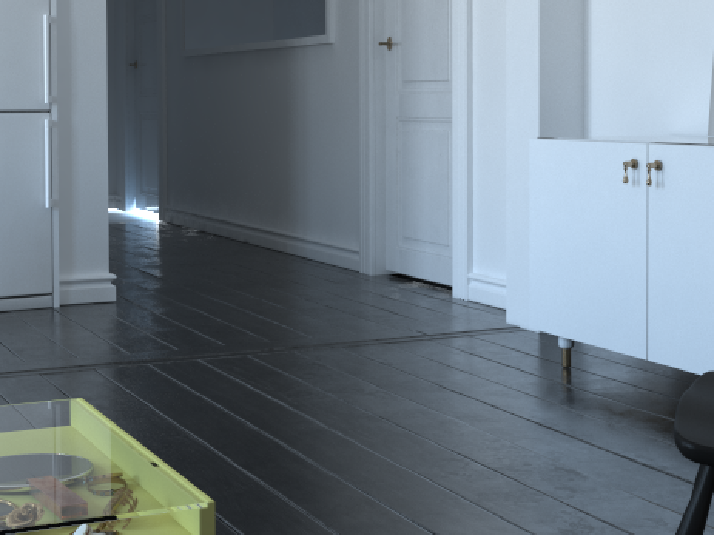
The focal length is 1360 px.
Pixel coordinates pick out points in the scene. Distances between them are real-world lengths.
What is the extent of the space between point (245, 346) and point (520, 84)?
1.40 m

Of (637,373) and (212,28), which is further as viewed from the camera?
(212,28)

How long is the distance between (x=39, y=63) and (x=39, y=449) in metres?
1.84

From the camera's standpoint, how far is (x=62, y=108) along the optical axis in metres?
5.64

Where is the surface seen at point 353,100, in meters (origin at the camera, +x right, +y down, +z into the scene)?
(-0.02, -0.84, 6.76)

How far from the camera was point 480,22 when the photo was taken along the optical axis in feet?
18.5

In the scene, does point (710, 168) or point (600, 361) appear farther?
point (600, 361)

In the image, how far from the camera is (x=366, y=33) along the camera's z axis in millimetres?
6522

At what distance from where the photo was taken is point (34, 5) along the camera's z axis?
17.9 feet

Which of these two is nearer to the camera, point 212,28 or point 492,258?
point 492,258

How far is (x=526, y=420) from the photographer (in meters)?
3.70

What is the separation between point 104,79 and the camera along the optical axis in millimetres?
5700

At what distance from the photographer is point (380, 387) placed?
4105mm

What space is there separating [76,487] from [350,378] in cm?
335

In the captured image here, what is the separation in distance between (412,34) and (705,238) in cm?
291

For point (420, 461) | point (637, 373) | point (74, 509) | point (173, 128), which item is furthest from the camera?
point (173, 128)

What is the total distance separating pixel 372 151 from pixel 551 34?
180 cm

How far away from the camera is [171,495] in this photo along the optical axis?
7.60 m

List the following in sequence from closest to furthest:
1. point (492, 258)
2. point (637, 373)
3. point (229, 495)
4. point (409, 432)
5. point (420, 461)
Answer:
point (229, 495)
point (420, 461)
point (409, 432)
point (637, 373)
point (492, 258)

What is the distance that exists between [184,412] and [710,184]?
1548mm

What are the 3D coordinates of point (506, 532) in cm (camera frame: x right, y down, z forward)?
(30, 52, 276)

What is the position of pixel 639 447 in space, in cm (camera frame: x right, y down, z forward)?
(69, 44, 340)

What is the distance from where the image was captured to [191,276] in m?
6.61
